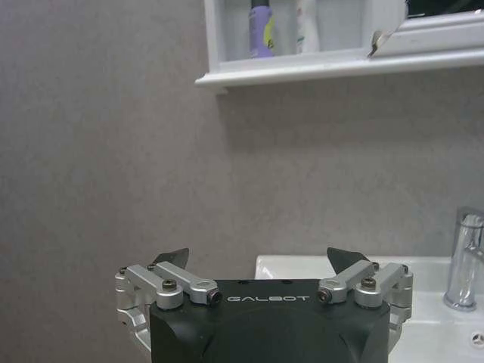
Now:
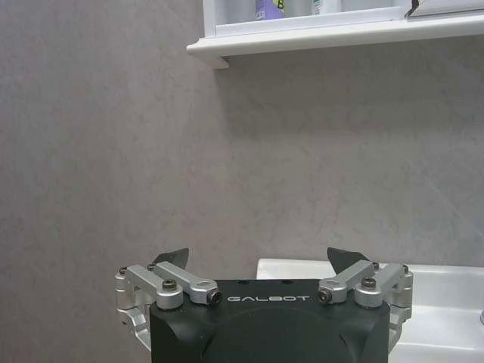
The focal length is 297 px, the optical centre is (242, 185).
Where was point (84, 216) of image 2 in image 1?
[102, 223]
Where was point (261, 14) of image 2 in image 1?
[254, 53]
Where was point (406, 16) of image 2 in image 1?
[368, 56]
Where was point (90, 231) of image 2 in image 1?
[108, 236]
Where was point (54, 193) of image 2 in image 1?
[75, 203]
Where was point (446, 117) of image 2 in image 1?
[410, 132]
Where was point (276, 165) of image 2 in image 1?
[270, 174]
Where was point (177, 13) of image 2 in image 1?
[184, 48]
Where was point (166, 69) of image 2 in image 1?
[175, 95]
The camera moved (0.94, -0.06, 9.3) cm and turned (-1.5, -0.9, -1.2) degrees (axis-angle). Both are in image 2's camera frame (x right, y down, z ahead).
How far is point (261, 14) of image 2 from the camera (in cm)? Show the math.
Same point in image 1: (254, 53)
Lens distortion: small
Corrected for the turn = (254, 53) rotated by (1.5, 0.9, 1.2) degrees = (262, 44)
Shift in y = 44 - 14 = 30 px
Pixels from centre = 44 - 185 = -141 px
Depth = (focal length * move down - pixels from centre * move ahead) / shift = (297 * (-0.06) - (-141) * 9.3) / 30 = (-17.82 - (-1311.3)) / 30 = 1293.48 / 30 = 43.1 cm
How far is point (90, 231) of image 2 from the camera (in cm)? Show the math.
Same point in image 1: (108, 236)
Lens distortion: small
Corrected for the turn = (108, 236) rotated by (1.5, 0.9, 1.2) degrees = (113, 225)
Shift in x = 113 - 90 = 23 px
Pixels from centre = 113 - 242 = -129 px
Depth = (focal length * move right - pixels from centre * move ahead) / shift = (297 * 0.94 - (-129) * 9.3) / 23 = (279.18 - (-1199.7)) / 23 = 1478.88 / 23 = 64.3 cm
